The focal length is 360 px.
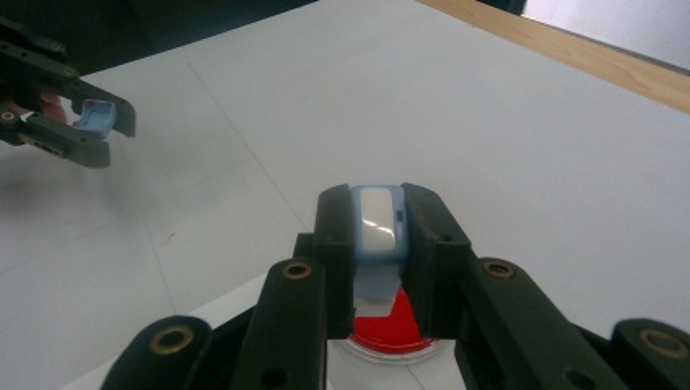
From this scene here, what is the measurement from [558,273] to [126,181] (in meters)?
0.312

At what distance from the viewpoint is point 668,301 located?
0.607 feet

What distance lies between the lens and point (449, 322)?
3.06 inches

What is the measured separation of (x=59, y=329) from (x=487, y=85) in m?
0.368

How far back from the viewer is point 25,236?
25.1 centimetres

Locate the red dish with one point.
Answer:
(389, 324)

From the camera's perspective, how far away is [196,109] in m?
0.337

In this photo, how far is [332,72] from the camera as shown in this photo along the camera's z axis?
1.183 ft

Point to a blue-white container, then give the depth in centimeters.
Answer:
(376, 221), 9.1 centimeters

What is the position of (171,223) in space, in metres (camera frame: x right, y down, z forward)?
(-0.121, 0.020, 0.248)

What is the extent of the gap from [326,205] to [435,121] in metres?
0.231

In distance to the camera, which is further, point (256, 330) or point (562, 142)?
point (562, 142)

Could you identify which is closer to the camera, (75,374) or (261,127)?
(75,374)

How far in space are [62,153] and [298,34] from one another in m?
0.298

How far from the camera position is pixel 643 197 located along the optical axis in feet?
0.754

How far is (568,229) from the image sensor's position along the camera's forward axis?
219 mm

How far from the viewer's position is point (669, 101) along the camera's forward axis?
1.041 feet

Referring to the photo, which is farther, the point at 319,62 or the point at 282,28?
the point at 282,28

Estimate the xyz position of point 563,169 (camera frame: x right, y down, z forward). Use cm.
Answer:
(15.7, -1.8, 25.2)
